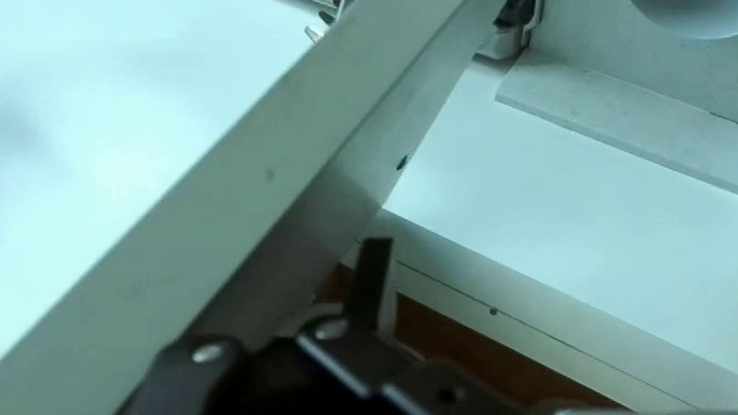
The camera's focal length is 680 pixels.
Question: Can you tell how far pixel (x=13, y=43) is from the camera?
A) 221.4 centimetres B) 455.5 centimetres C) 107.6 centimetres D) 937.2 centimetres
Answer: C

Question: camera to pixel (x=122, y=178) distance pls
A) 90.9 centimetres B) 44.4 centimetres C) 21.7 centimetres
Answer: A

Question: Depth check: is pixel (x=599, y=158) in front of pixel (x=330, y=1) from the camera's point of view?
A) No B) Yes
Answer: B

Question: What is the true 3D distance from pixel (x=330, y=1) to pixel (x=568, y=190)?
A) 97.6 centimetres B) 208.2 centimetres C) 21.4 centimetres D) 45.8 centimetres
Answer: D

Question: How much distance separates the camera from pixel (x=658, y=100)?
A) 86.8 centimetres B) 139.1 centimetres
Answer: A

Question: what depth is pixel (x=208, y=89) at
A) 54.9 centimetres B) 98.4 centimetres
Answer: B

Question: Checking: how far is pixel (x=568, y=190) from my camera right now?
A) 46.8 centimetres B) 82.5 centimetres
Answer: B

